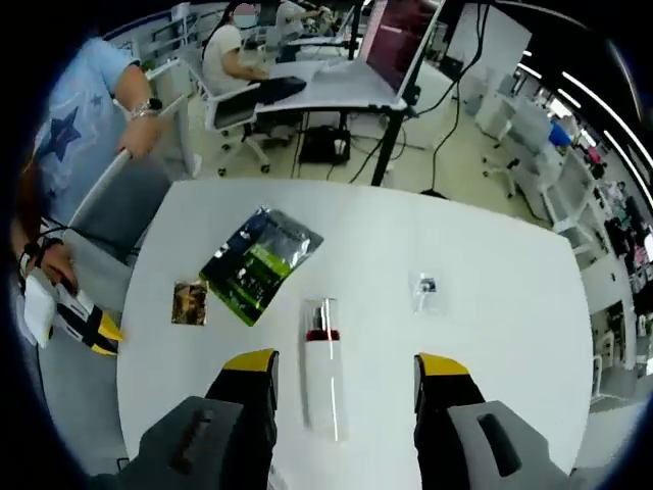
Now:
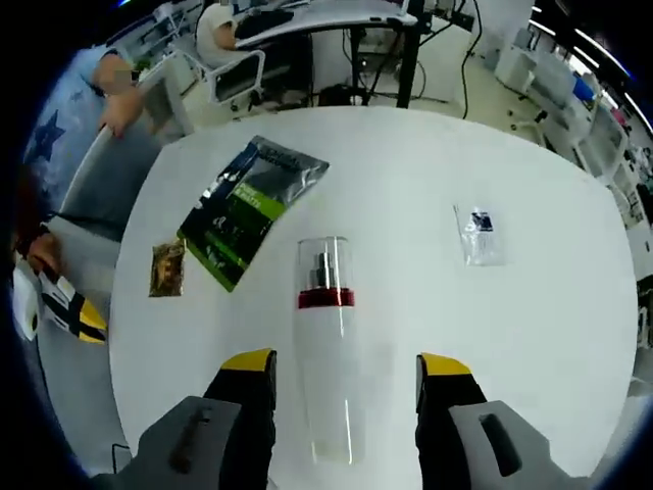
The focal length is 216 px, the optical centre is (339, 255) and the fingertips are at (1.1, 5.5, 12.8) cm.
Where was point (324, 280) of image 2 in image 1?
[321, 324]
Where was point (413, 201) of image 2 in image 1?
[381, 270]
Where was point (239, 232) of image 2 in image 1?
[256, 283]
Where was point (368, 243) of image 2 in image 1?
[350, 300]
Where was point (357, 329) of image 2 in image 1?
[342, 356]
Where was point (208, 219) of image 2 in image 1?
[230, 269]
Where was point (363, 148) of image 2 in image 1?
[348, 226]
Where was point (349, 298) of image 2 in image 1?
[338, 336]
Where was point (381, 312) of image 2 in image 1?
[357, 346]
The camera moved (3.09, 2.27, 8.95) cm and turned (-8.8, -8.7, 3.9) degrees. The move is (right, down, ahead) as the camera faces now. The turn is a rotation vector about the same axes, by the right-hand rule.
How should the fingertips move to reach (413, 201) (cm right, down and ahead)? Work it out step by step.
Same point in image 1: (381, 270)
Lens distortion: too large to triangulate
Depth by eye ≈ 19.4 cm
Right of the camera ≈ 7.1 cm
Down from the camera ≈ -5.2 cm
Offset = (right, down, depth) − fingertips = (7.1, -5.2, 19.4) − (1.1, 5.5, 12.8) = (6.0, -10.7, 6.6) cm
Is that point where the fingertips would close? no
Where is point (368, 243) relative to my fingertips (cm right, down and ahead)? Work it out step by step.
Same point in image 1: (350, 300)
Lens distortion: small
Without the rotation = (350, 300) rotated by (8.8, 8.7, -3.9) degrees = (385, 265)
Shift in y = 265 − 243 = 22 px
Pixels from centre = 265 − 255 = 10 px
Depth = (focal length × move down − pixels from centre × move ahead) ÷ shift = (216 × 2.27 − 10 × 8.95) ÷ 22 = (490.32 − 89.5) ÷ 22 = 400.82 ÷ 22 = 18.2 cm
Right of the camera = (x − centre x) × depth ÷ focal length = (368 − 339) × 18.2 ÷ 216 = 2.4 cm
Down from the camera = (y − centre y) × depth ÷ focal length = (243 − 255) × 18.2 ÷ 216 = -1.0 cm
Offset = (right, down, depth) − fingertips = (2.4, -1.0, 18.2) − (1.1, 5.5, 12.8) = (1.3, -6.5, 5.4) cm
Is that point where the fingertips would close? no
